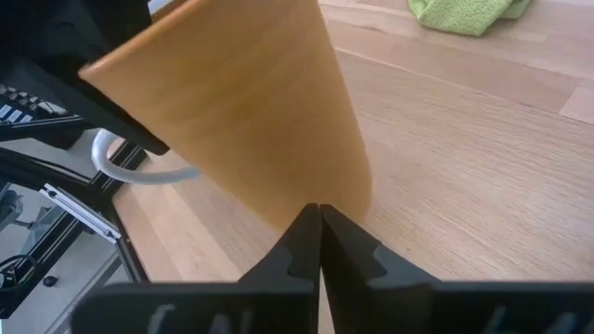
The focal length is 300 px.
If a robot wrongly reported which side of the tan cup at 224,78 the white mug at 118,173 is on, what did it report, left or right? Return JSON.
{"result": "right"}

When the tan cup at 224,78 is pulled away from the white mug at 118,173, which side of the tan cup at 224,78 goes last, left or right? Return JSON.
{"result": "left"}

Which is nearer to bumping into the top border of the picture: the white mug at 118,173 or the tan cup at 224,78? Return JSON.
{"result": "the tan cup"}

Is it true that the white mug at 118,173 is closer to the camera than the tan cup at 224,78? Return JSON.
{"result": "no"}

